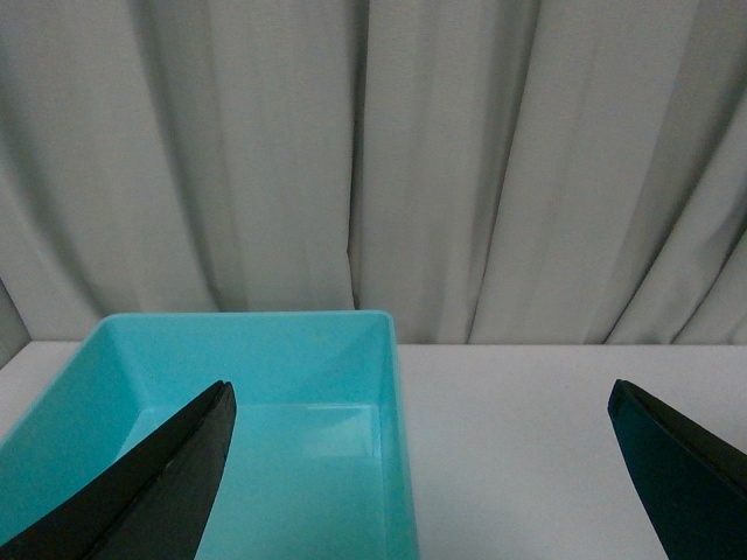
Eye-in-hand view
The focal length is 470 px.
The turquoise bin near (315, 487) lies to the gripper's left.
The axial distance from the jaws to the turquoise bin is one hundred sixty millimetres.
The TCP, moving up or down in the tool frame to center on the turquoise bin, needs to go two hundred fifty millimetres down.
